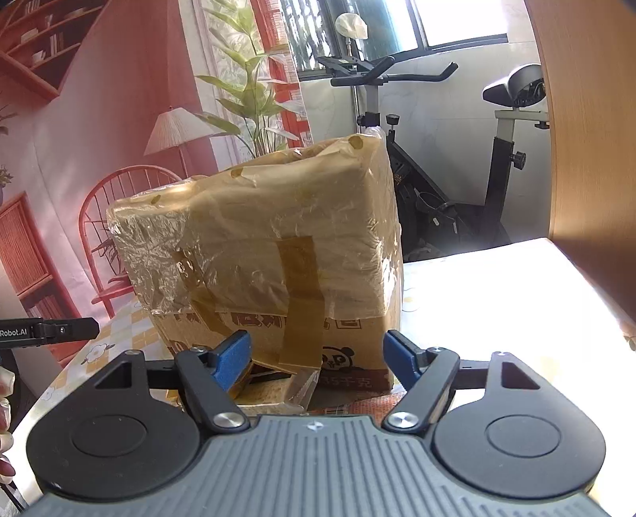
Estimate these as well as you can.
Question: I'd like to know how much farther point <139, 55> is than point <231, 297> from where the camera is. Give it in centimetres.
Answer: 38.3

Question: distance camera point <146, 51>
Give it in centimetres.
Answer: 64.3

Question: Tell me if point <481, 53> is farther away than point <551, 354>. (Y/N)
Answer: Y.

